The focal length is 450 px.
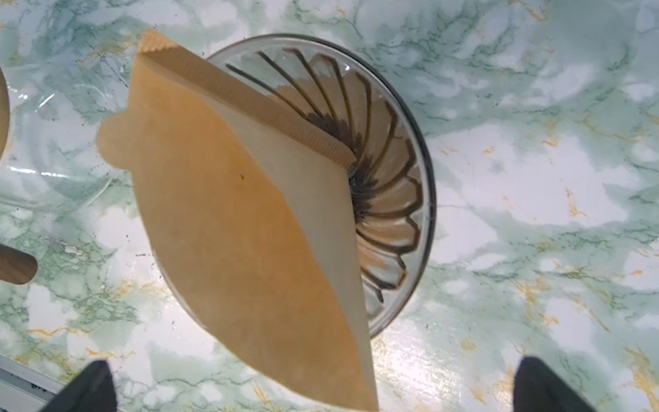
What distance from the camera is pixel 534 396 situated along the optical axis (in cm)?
9.6

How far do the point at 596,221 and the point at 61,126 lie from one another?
41.7cm

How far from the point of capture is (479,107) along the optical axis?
0.996ft

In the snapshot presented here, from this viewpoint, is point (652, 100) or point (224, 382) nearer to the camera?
point (652, 100)

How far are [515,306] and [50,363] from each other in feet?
1.230

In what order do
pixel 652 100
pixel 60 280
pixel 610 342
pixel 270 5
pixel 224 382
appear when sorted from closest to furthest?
pixel 652 100
pixel 610 342
pixel 270 5
pixel 224 382
pixel 60 280

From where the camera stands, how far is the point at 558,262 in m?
0.305

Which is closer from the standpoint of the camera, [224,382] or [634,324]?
[634,324]

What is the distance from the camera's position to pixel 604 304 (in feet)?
0.991

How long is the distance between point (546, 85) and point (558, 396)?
252 mm

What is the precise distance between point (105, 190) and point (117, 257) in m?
0.053

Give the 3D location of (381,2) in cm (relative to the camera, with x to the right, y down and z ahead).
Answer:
(3.8, -13.9, 30.9)

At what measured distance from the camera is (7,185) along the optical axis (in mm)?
395

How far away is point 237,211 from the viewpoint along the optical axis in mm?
134

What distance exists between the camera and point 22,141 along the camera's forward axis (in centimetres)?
38.7

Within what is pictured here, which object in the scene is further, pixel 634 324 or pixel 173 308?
pixel 173 308

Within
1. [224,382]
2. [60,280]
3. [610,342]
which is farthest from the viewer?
[60,280]

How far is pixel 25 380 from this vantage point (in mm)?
411

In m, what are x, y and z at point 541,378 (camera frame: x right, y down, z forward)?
(0.040, 0.030, 0.093)

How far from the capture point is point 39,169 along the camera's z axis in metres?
0.386

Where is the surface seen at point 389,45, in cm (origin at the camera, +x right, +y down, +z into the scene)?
(4.3, -10.9, 31.1)

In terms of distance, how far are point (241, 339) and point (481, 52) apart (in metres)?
0.245

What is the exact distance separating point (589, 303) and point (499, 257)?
0.189 ft
